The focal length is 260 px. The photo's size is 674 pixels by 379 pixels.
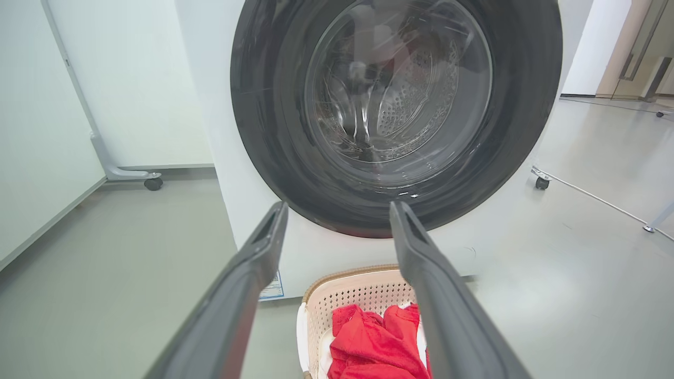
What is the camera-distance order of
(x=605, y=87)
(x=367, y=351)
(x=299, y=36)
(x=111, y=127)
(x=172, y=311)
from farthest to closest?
1. (x=605, y=87)
2. (x=111, y=127)
3. (x=172, y=311)
4. (x=367, y=351)
5. (x=299, y=36)

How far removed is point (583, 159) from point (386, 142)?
1.530 meters

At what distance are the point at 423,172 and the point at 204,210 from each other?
2.773ft

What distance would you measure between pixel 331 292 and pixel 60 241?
37.98 inches

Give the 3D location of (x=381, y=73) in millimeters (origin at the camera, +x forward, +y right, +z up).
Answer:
(412, 71, 207)

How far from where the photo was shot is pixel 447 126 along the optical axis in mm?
466

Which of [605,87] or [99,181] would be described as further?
[605,87]

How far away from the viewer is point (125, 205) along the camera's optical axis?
39.78 inches

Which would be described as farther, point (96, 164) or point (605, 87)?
point (605, 87)

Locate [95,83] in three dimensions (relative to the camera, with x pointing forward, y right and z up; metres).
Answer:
(0.933, -0.925, 0.454)

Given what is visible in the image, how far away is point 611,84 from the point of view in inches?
99.84

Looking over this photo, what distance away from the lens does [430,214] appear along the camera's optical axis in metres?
0.478

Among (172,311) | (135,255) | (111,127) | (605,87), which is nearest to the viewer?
(172,311)

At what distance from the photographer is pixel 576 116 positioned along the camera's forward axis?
2.055 metres

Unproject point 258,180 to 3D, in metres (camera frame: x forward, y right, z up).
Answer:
(0.444, -0.135, 0.037)

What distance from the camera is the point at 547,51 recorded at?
1.160 feet

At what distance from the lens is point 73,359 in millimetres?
506

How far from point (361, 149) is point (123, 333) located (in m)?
0.669

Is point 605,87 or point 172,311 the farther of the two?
point 605,87

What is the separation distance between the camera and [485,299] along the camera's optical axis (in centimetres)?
63.6

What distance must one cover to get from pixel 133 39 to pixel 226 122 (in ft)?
2.827

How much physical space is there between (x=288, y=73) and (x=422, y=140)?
0.880 ft

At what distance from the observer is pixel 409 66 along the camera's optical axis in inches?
16.15
